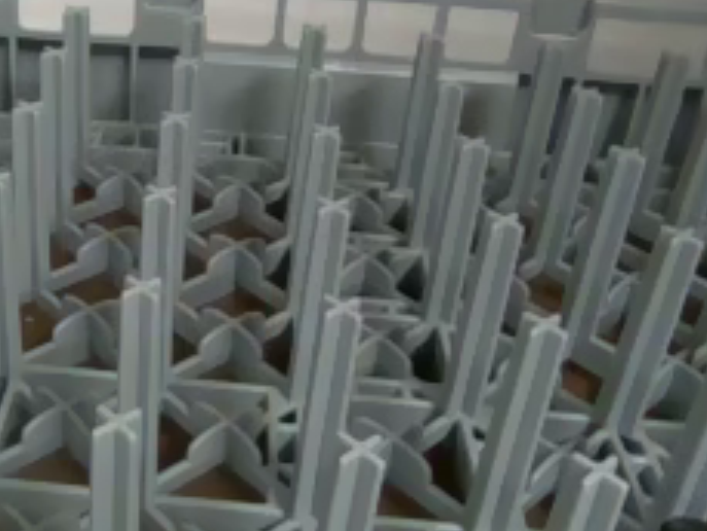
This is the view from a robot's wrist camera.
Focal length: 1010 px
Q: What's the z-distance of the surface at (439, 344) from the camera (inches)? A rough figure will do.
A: The depth is 16 in.
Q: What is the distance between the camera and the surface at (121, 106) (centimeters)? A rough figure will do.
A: I'd estimate 50 cm.
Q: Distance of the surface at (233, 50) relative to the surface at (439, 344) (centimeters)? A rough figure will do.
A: Around 19 cm.
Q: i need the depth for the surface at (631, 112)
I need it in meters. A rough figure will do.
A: About 0.53 m from the camera.
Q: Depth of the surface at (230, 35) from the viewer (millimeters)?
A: 572 mm, roughly.
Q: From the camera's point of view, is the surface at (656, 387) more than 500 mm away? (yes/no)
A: No
